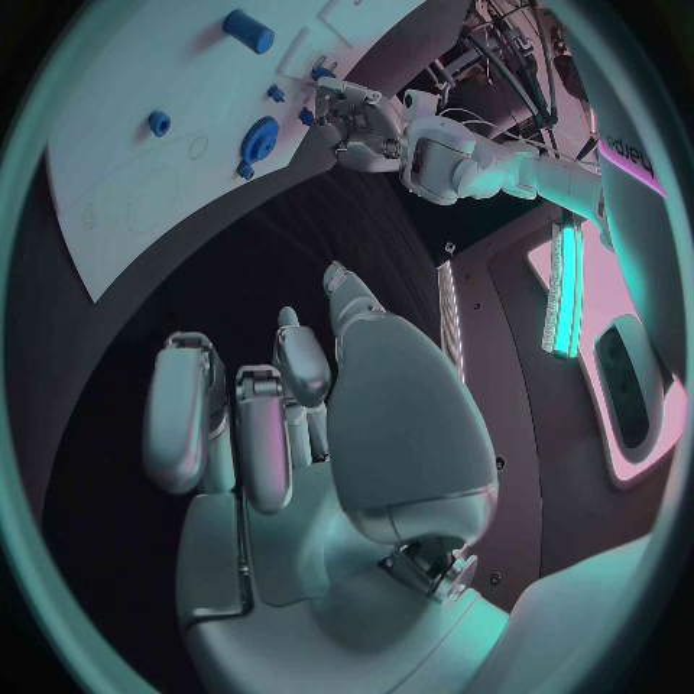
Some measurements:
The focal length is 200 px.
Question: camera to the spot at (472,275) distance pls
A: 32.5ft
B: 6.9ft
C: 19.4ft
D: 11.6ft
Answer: B

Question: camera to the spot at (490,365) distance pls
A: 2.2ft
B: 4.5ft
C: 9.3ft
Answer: B

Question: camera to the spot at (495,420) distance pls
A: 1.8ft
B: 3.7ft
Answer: B

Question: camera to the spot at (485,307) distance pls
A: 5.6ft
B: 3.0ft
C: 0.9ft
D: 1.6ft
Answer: A

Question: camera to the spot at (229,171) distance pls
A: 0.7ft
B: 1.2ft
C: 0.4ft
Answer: A

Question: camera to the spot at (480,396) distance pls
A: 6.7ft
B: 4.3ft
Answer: B

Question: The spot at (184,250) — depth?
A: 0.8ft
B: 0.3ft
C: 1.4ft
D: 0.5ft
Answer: A

